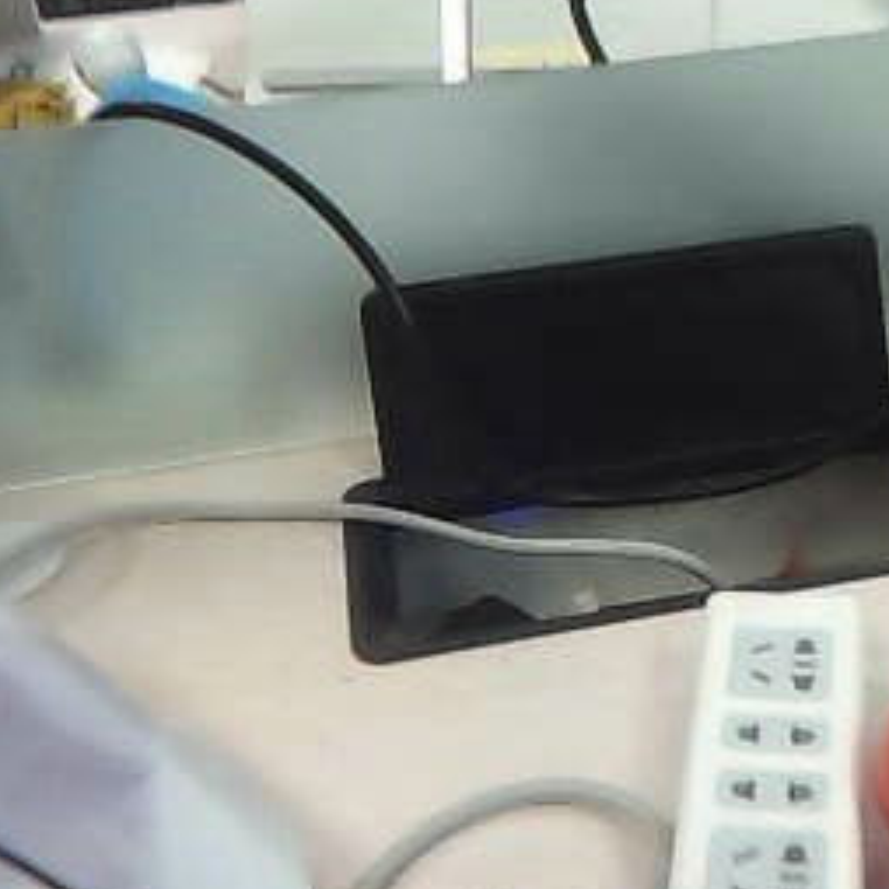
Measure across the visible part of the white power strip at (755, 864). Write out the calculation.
Real span: about 5.4 cm
Edges: (673, 864), (859, 864)
Span in pixels = 859 - 673 = 186 px
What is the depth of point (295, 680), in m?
0.58
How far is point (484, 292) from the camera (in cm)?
67.0
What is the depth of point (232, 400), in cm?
69.3
